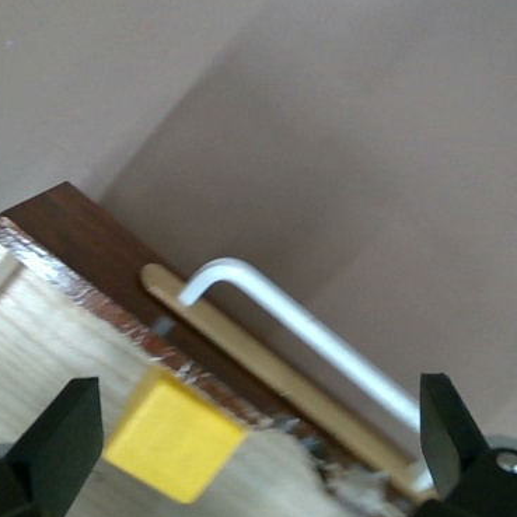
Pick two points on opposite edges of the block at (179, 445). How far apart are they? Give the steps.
True size ≈ 5.1 cm
Endpoints: (125, 408), (217, 472)
Size in the image = √((217 − 125)² + (472 − 408)²) = 112 px
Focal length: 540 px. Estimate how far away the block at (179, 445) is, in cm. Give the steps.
Depth = focal length × true size ÷ size in the image = 540 × 5.1 ÷ 112 = 24.6 cm
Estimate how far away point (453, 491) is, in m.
0.095
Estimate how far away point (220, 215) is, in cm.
39.5
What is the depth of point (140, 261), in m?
0.266
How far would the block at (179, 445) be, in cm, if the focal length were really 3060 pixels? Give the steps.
Depth = focal length × true size ÷ size in the image = 3060 × 5.1 ÷ 112 = 139.3 cm
